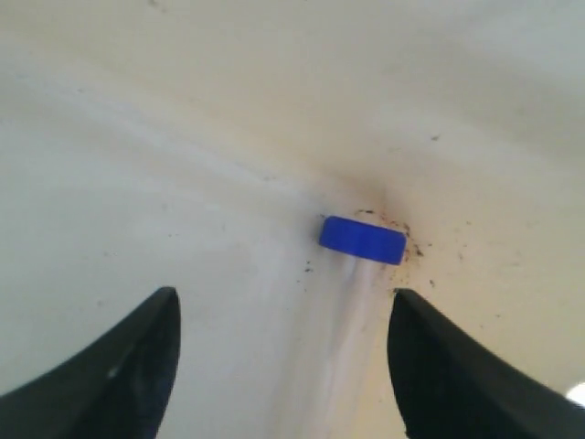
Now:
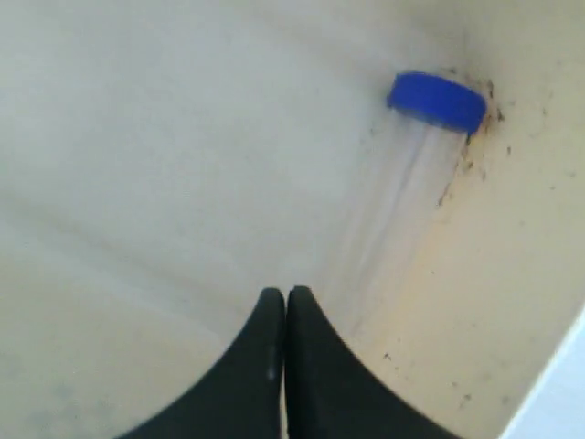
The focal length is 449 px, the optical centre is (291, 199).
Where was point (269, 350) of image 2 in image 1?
on the gripper
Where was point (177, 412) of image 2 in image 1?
on the gripper
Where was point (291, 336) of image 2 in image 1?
on the gripper
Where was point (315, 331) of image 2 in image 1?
on the gripper
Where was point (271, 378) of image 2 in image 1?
on the gripper
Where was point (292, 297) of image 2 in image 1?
on the gripper
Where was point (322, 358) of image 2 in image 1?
on the gripper
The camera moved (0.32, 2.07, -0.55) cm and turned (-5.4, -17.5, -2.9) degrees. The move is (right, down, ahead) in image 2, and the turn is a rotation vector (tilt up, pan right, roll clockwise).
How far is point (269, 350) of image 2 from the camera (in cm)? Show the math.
Match in image 1: it moves with the camera, so can't triangulate
Depth by eye ≈ 8.5 cm
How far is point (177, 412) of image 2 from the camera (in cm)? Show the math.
Match in image 1: it moves with the camera, so can't triangulate
Depth by eye ≈ 6.5 cm
